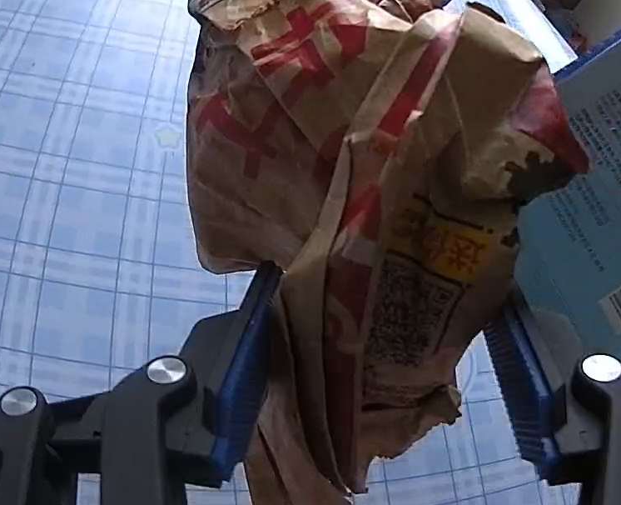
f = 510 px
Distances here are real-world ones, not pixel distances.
straight-line distance the point at x=606, y=330 to the point at x=244, y=106	16.1 cm
the point at x=567, y=456 depth (from camera)	6.4 cm
camera range gap the point at x=606, y=330 over the point at x=439, y=284	8.3 cm
